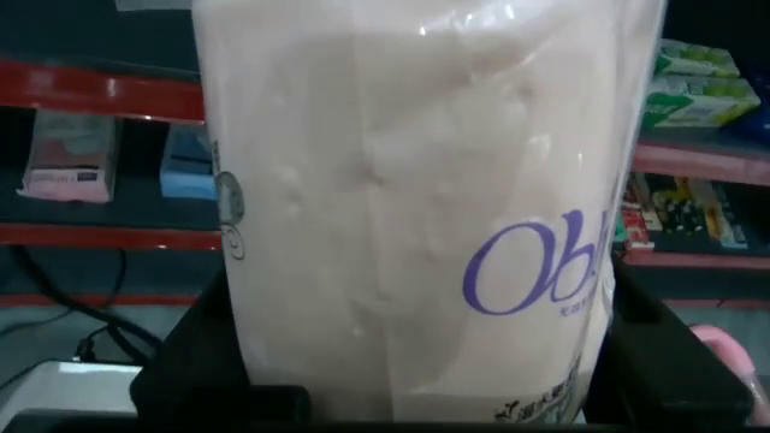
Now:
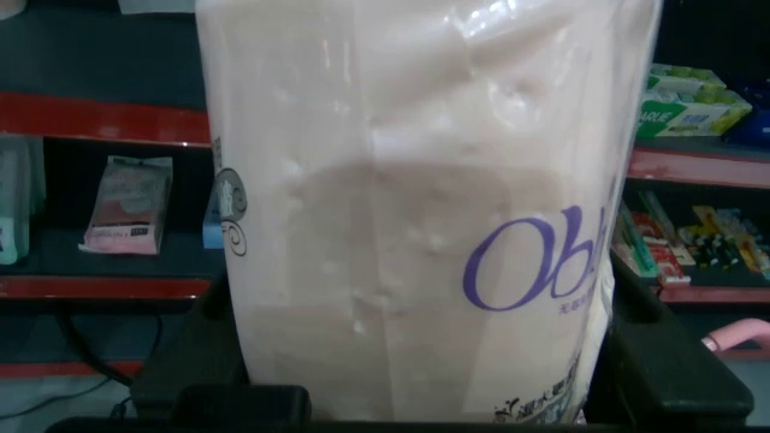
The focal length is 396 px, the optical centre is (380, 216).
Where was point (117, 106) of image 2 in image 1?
[23, 70]
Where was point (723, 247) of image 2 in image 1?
[691, 213]
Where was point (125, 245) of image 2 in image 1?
[72, 192]
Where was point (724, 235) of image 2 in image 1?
[695, 201]
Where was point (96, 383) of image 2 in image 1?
[61, 312]
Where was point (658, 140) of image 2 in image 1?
[656, 131]
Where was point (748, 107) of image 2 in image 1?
[757, 102]
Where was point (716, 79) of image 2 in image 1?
[731, 65]
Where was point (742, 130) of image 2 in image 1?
[744, 124]
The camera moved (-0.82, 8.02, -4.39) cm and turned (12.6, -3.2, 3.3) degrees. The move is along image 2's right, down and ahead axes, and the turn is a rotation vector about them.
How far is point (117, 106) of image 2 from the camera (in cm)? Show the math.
In image 1: (23, 70)
Lens distortion: small
Without the rotation = (23, 70) rotated by (-12.6, 3.2, -3.3) degrees = (72, 185)
Shift in y = 185 - 106 = 79 px
Pixels from centre = 185 - 216 = -31 px
Depth = (focal length · move down - pixels from centre · move ahead) / shift = (396 · 8.02 - (-31) · (-4.39)) / 79 = (3175.92 - 136.09) / 79 = 3039.83 / 79 = 38.5 cm
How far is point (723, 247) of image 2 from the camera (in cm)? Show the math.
In image 1: (691, 213)
Lens distortion: small
Without the rotation = (691, 213) rotated by (-12.6, 3.2, -3.3) degrees = (737, 283)
Shift in y = 283 - 247 = 36 px
Pixels from centre = 283 - 216 = 67 px
Depth = (focal length · move down - pixels from centre · move ahead) / shift = (396 · 8.02 - 67 · (-4.39)) / 36 = (3175.92 - (-294.13)) / 36 = 3470.05 / 36 = 96.4 cm
